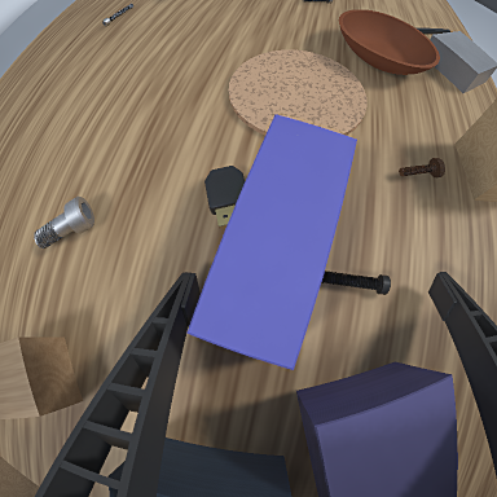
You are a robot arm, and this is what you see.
Operator: You're trying to reach the bolt at (432, 167). Move left or right?
Robot: Hmm, right.
Operator: Checking alignment with the bolt at (359, 281): does the arm go left or right?
Robot: Right, judging by the image.
Operator: How far left/right must the TCP travel to sit in line with the block at (276, 243)? [cm]
Robot: My estimate is 2.1 centimeters left.
Operator: What's the left-right separation from the fingertips to the spot at (209, 146)? [cm]
Robot: It's 5.8 centimeters left.
Operator: State whether the plug appears left or right of the gripper.
Robot: Looks like left.
Operator: how much left or right till im lined up with the block at (383, 434)
[cm]
Robot: Close to 1.2 centimeters right.
Operator: how much to nudge the hand left or right for the coaster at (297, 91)
[cm]
Robot: Roughly 0.8 centimeters left for the coaster.
